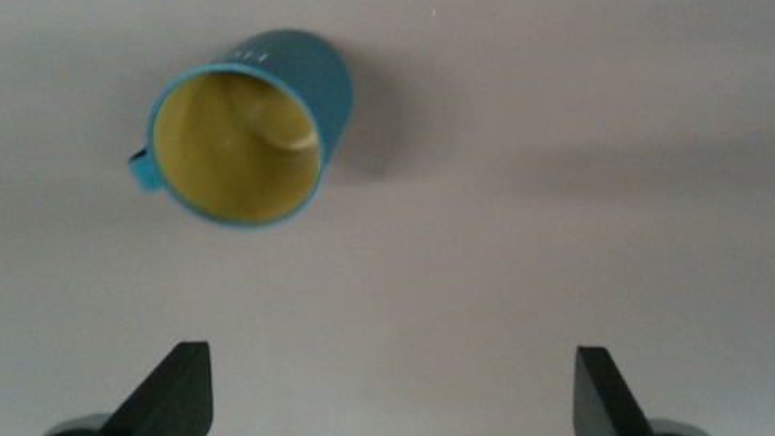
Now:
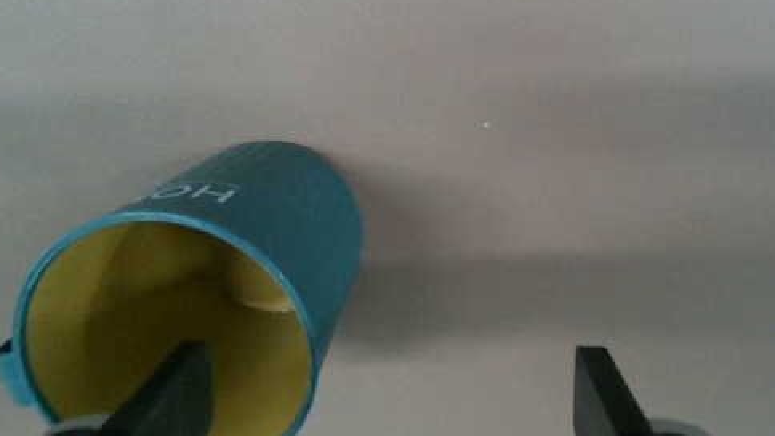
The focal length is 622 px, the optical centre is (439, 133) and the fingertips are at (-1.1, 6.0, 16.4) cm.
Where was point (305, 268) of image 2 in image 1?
[320, 105]
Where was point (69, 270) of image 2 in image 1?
[173, 106]
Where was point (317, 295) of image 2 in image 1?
[325, 122]
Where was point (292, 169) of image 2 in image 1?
[303, 46]
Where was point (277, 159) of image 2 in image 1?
[293, 40]
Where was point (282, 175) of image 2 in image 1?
[297, 49]
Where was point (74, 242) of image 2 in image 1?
[177, 85]
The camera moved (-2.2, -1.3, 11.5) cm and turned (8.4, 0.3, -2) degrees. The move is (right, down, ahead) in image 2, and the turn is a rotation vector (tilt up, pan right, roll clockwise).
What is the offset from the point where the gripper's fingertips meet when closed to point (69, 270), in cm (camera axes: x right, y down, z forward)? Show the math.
In image 1: (173, 106)
Lens distortion: small
With the camera's turn undone = (173, 106) rotated by (-8.4, -0.3, 2) degrees = (168, 188)
Shift in x = 168 - 69 = 99 px
Pixels from centre = 168 - 439 = -271 px
Depth = (focal length × move right - pixels from centre × move ahead) / shift = (622 × (-2.2) - (-271) × 11.5) / 99 = (-1368.4 - (-3116.5)) / 99 = 1748.1 / 99 = 17.7 cm
Right of the camera ≈ -10.7 cm
Down from the camera ≈ 3.9 cm
Offset = (right, down, depth) - fingertips = (-10.7, 3.9, 17.7) - (-1.1, 6.0, 16.4) = (-9.6, -2.1, 1.3) cm
Between the fingers? no
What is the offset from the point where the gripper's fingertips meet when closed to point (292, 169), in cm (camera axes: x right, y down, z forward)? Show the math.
In image 1: (303, 46)
Lens distortion: small
With the camera's turn undone = (303, 46) rotated by (-8.4, -0.3, 2) degrees = (302, 133)
Shift in y = 133 - 169 = -36 px
Pixels from centre = 133 - 133 = 0 px
Depth = (focal length × move down - pixels from centre × move ahead) / shift = (622 × (-1.3) - 0 × 11.5) / (-36) = (-808.6 - 0) / (-36) = -808.6 / (-36) = 22.5 cm
Right of the camera = (x - centre x) × depth / focal length = (292 - 439) × 22.5 / 622 = -5.3 cm
Down from the camera = (y - centre y) × depth / focal length = (169 - 133) × 22.5 / 622 = 1.3 cm
Offset = (right, down, depth) - fingertips = (-5.3, 1.3, 22.5) - (-1.1, 6.0, 16.4) = (-4.2, -4.7, 6.1) cm
Between the fingers? no
